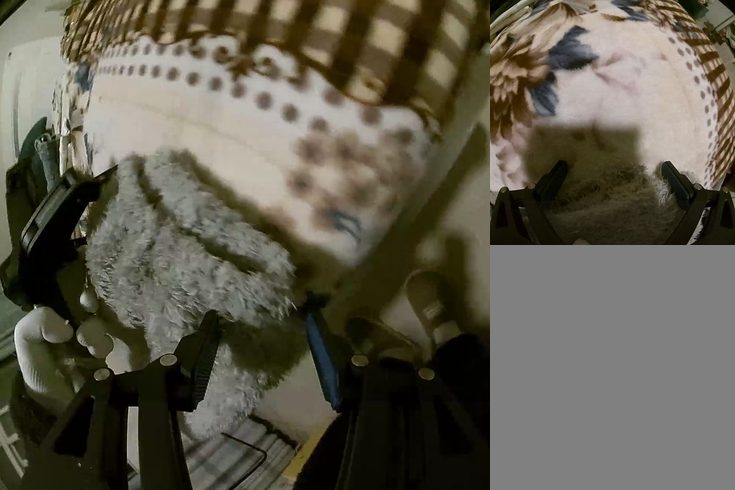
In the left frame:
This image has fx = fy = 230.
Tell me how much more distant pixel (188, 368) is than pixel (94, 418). approx. 0.031 meters
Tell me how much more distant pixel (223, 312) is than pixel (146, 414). approx. 0.071 meters
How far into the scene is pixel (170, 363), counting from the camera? approx. 0.074 meters
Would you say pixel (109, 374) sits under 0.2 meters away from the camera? yes
